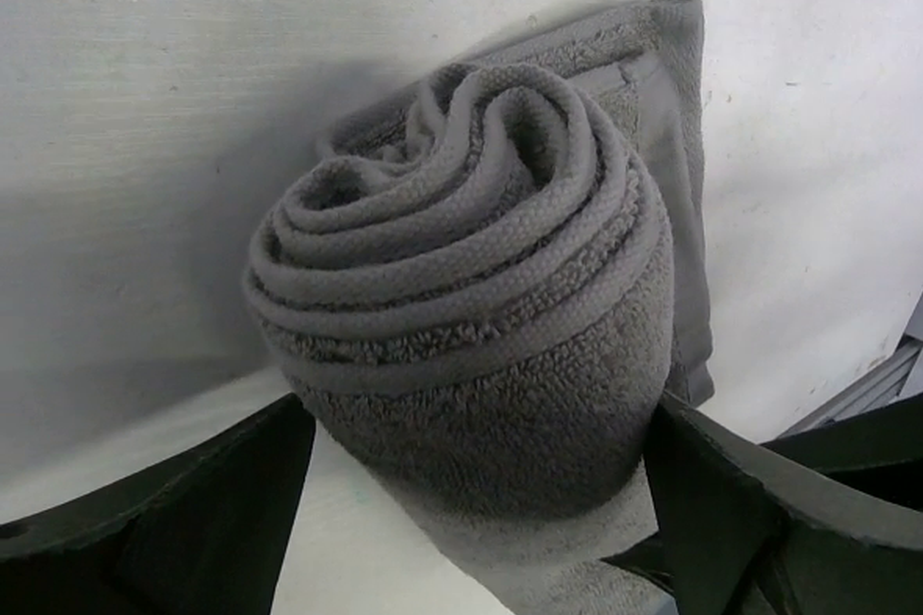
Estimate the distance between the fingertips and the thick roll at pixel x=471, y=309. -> Around 5.9 centimeters.
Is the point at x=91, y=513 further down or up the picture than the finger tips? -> Down.
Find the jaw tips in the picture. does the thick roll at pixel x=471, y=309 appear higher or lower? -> Higher.
